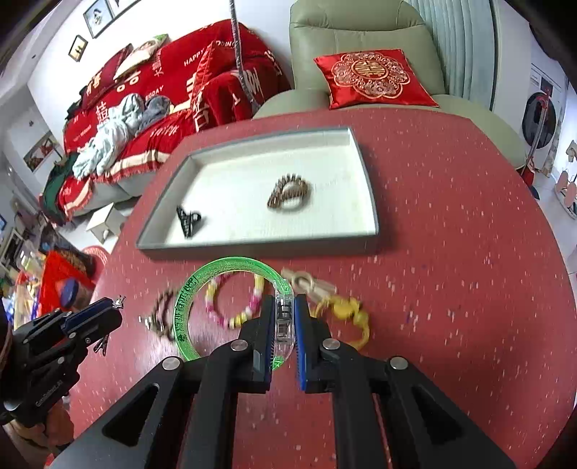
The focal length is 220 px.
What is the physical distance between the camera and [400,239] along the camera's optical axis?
213 millimetres

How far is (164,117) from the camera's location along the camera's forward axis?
107.6 centimetres

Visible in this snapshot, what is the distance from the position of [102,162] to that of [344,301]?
1.490m

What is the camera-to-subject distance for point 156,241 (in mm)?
285

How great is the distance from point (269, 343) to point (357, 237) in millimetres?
137

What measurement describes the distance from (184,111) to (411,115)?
1.181 metres

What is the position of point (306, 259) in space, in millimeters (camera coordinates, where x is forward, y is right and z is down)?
(225, 24, 13)

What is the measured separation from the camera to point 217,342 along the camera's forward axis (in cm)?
19.4

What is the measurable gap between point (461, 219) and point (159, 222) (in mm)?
412

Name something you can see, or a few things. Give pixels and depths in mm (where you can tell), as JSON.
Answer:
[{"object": "green bangle", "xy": [187, 299]}, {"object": "red wedding throw", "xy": [174, 94], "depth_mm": 1119}]

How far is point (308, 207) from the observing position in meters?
0.260

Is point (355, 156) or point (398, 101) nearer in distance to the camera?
point (355, 156)

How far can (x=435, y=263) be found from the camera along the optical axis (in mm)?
188

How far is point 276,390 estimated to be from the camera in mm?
159

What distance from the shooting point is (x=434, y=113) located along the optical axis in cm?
35.8

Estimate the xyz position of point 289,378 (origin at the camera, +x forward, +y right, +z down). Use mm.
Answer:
(163, 6, 111)

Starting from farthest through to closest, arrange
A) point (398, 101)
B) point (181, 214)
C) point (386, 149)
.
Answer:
point (398, 101) > point (386, 149) > point (181, 214)

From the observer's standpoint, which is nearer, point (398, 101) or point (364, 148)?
point (364, 148)
